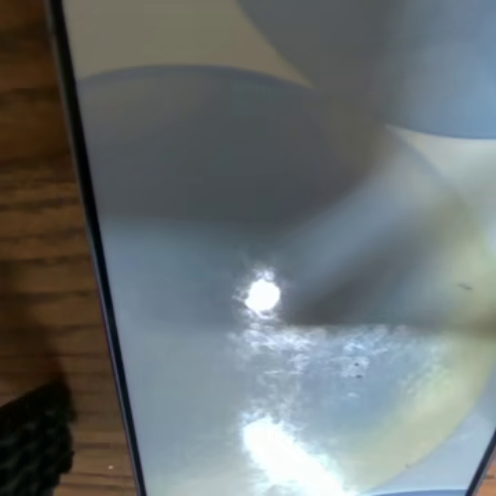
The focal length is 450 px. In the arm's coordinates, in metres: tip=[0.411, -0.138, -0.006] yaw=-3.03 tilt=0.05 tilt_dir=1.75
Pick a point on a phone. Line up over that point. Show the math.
Phone: pixel (353, 157)
Going straight down, the gripper lands at: (272, 407)
Error right in the image ~ 0.010 m
Error up in the image ~ 0.057 m
Image right, in the arm's axes = (cos(yaw), sin(yaw)) = (cos(-3.03), sin(-3.03)) = (-0.994, -0.111)
Image up, in the arm's axes = (-sin(yaw), cos(yaw)) = (0.111, -0.994)
Move = error right * image right + error up * image up = 0.010 * (-0.994, -0.111) + 0.057 * (0.111, -0.994) = (-0.004, -0.058) m
Target = tip + move = (0.411, -0.138) + (-0.004, -0.058) = (0.407, -0.196) m
Distance to move = sqrt((-0.004)**2 + (-0.058)**2) = 0.058 m
Already lined up (within 0.02 m)? 0.058 >= 0.02, so no
